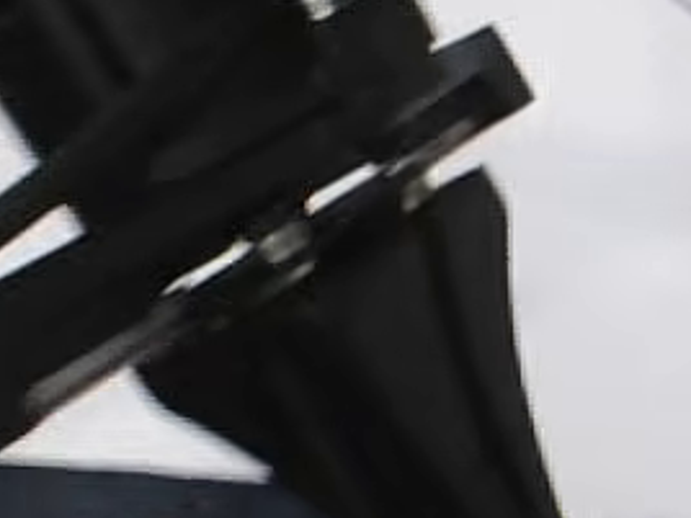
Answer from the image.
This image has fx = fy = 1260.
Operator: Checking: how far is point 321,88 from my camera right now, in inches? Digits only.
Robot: 7.8
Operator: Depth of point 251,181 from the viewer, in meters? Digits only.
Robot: 0.195
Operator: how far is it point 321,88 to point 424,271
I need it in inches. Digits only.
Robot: 1.4
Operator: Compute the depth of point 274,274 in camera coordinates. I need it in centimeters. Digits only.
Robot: 20.2
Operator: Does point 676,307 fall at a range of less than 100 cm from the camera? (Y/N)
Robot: Y
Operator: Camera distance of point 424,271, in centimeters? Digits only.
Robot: 20.9
